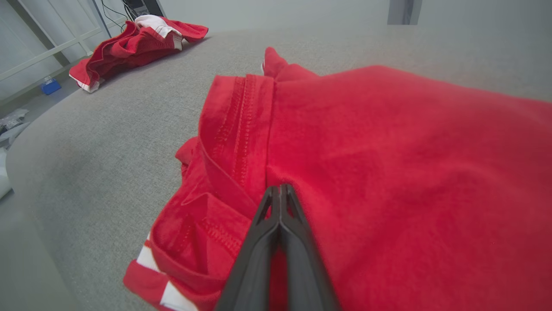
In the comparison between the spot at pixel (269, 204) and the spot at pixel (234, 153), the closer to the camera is the spot at pixel (269, 204).
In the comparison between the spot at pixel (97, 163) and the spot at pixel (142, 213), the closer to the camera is the spot at pixel (142, 213).
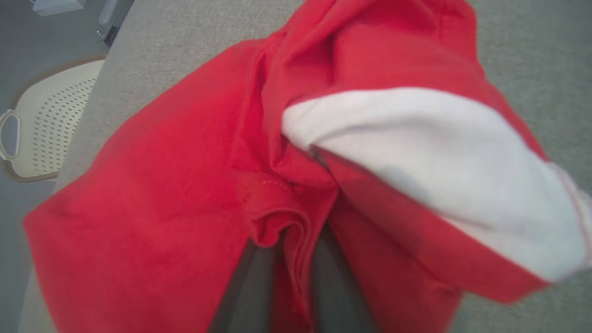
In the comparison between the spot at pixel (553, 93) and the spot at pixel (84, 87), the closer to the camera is the spot at pixel (553, 93).
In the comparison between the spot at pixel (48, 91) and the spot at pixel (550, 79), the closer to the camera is the spot at pixel (550, 79).
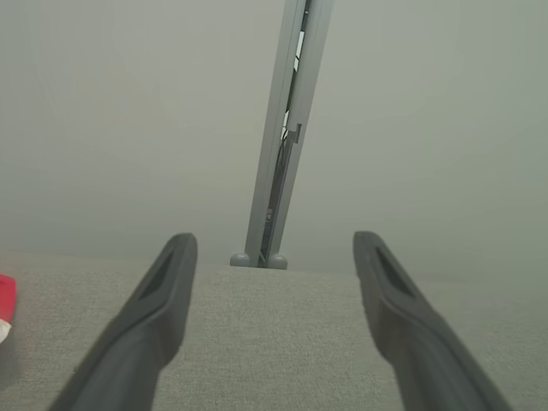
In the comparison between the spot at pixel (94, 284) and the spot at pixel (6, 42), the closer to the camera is the spot at pixel (94, 284).
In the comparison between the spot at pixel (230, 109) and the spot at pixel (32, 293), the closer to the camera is the spot at pixel (32, 293).
